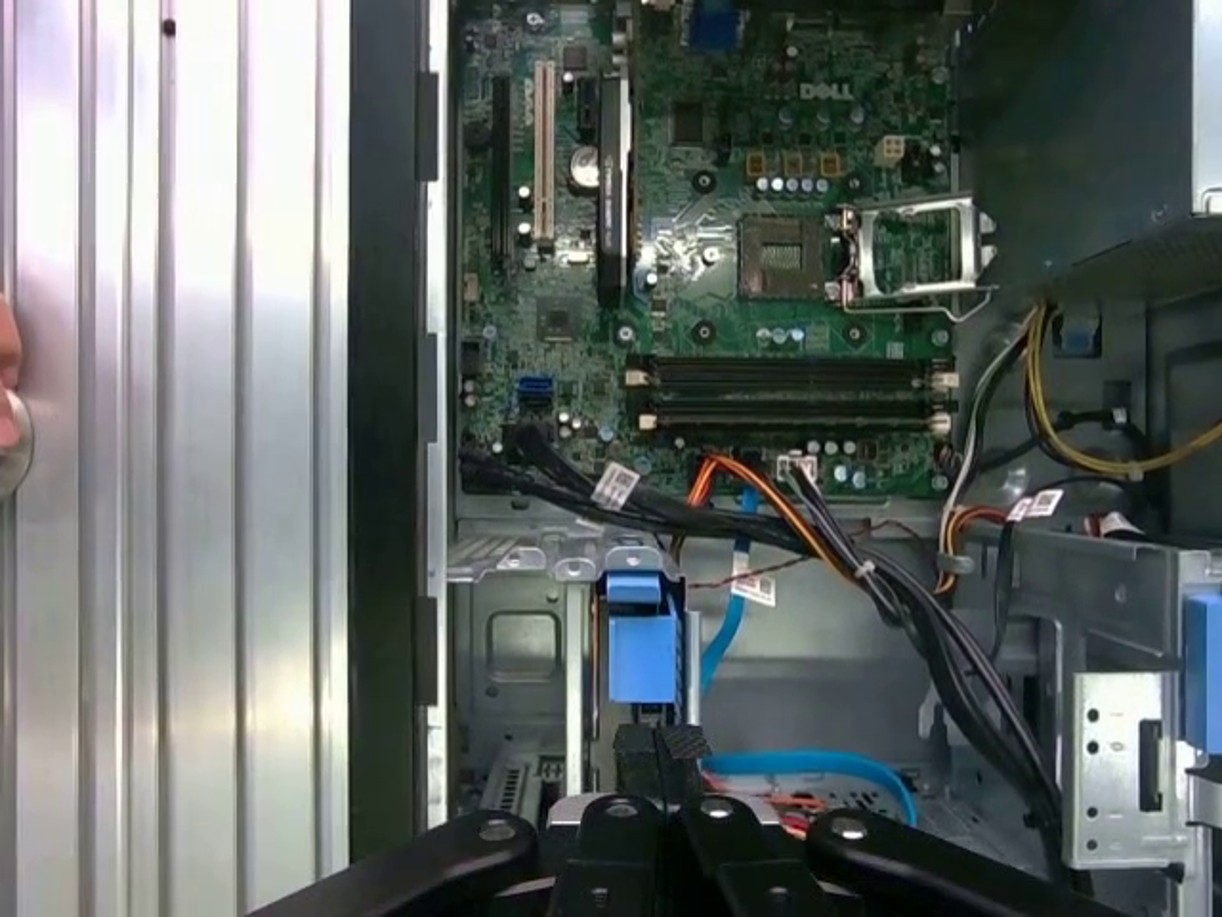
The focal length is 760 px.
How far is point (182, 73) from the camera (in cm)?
39.1
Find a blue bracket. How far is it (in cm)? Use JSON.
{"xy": [642, 654], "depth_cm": 23.3}
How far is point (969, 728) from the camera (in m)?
0.272
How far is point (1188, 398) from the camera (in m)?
0.365
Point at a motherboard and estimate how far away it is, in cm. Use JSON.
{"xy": [663, 157], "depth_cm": 37.5}
